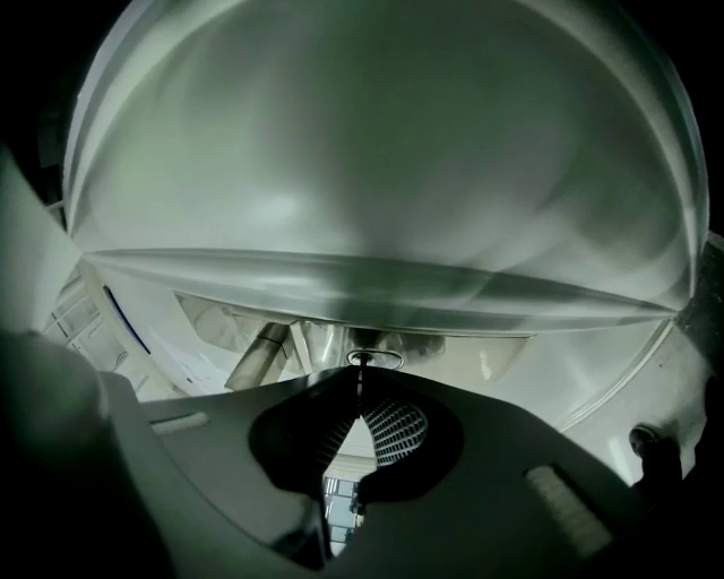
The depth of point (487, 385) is 13.0 cm.
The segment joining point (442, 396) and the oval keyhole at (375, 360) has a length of 5.9 cm.
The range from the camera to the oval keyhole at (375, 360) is 11.6 cm.
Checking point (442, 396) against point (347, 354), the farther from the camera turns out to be point (347, 354).
